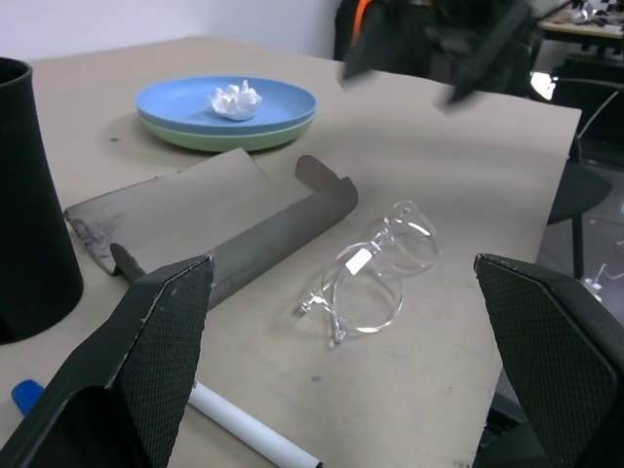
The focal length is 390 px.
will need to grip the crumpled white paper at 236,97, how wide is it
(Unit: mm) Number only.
46
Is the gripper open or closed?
Open
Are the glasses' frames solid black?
No, they're clear
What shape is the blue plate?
Round
